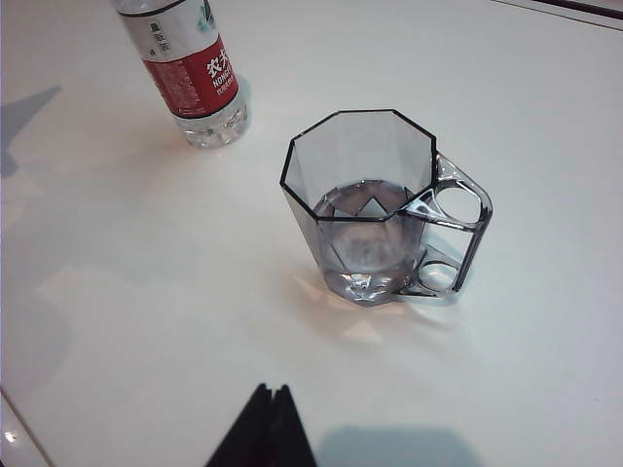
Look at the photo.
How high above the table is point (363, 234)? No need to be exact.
It's 9 centimeters up.
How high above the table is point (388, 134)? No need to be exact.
Its height is 9 centimeters.
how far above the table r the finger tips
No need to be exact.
I'd estimate 16 centimeters.
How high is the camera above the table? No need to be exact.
The camera is at 26 centimeters.
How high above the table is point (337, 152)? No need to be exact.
It's 8 centimeters up.
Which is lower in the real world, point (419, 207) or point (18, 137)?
Point (18, 137) is lower.
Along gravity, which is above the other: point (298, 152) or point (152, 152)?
It's point (298, 152).
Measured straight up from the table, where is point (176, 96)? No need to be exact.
Its height is 6 centimeters.
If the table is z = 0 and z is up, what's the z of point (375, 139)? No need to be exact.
It's 8 centimeters up.
